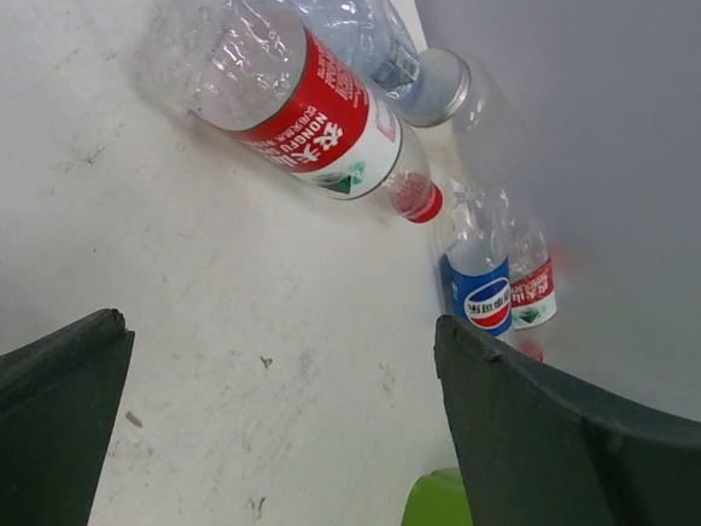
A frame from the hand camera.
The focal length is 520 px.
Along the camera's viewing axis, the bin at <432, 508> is 0.50 m out.
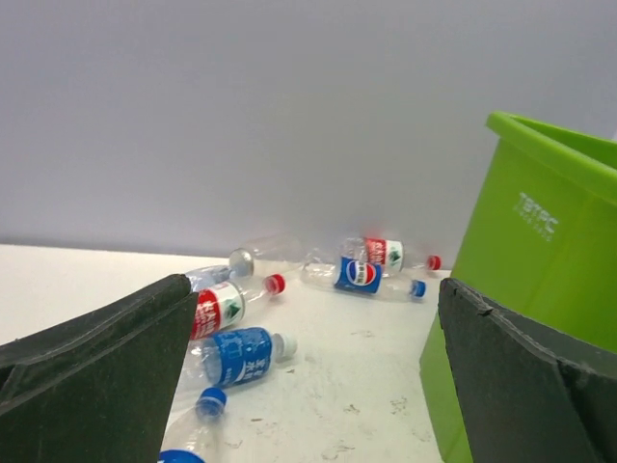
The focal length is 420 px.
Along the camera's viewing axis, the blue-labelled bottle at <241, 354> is 0.50 m out.
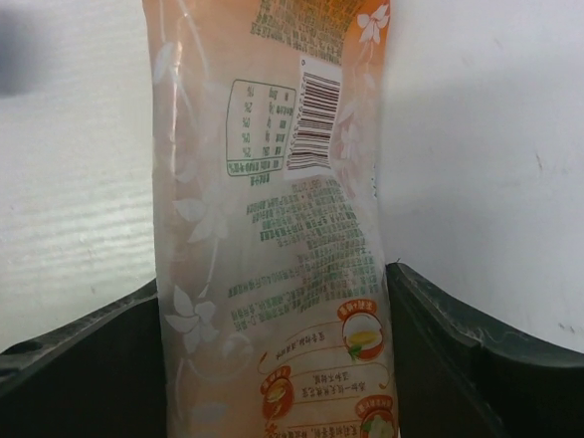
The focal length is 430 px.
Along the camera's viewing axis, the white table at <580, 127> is 0.15 m out.
